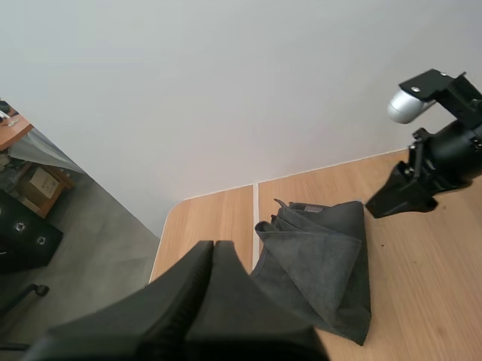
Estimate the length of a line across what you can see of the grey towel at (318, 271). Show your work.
Physical size ≈ 17.9 cm
Edges: (254, 270), (367, 273)
Size in the image = sqrt((367 - 254)^2 + (273 - 270)^2) = 113 px
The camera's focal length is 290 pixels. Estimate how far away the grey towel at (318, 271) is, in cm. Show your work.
Distance = focal length * physical size / size in the image = 290 * 17.9 / 113 = 45.9 cm
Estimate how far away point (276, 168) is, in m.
0.612
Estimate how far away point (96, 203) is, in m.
2.120
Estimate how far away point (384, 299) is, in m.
0.399
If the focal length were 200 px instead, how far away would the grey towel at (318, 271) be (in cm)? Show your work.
Distance = focal length * physical size / size in the image = 200 * 17.9 / 113 = 31.7 cm
